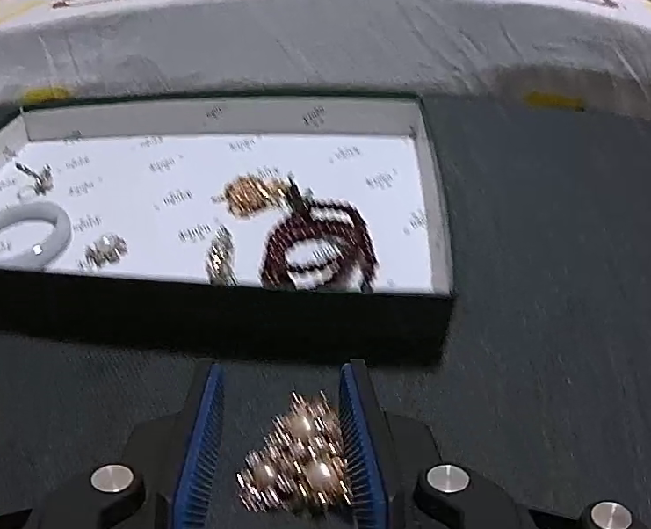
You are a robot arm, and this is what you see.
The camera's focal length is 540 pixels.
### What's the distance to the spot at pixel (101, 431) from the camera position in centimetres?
19.6

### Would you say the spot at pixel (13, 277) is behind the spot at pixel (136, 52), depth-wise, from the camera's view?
no

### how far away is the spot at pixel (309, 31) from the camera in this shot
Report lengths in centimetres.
51.4

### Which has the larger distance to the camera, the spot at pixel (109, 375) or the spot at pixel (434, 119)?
spot at pixel (434, 119)

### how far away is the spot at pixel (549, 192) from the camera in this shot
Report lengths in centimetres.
34.1

